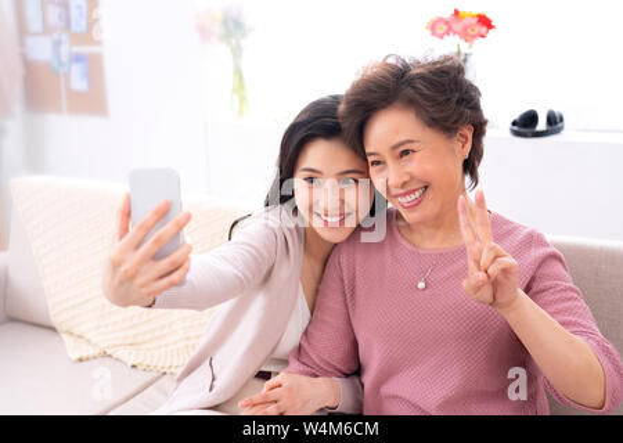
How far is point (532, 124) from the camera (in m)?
2.391
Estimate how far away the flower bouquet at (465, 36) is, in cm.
249.2
